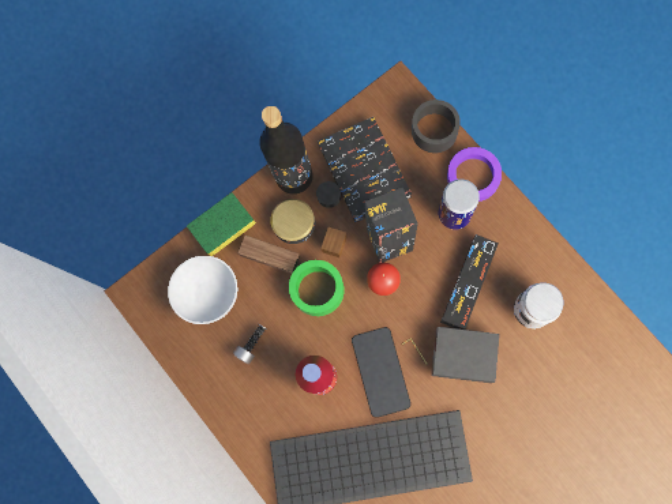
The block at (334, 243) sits 1.37 metres from the camera.
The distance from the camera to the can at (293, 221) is 1.38 metres.
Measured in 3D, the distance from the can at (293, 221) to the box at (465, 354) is 0.42 metres.
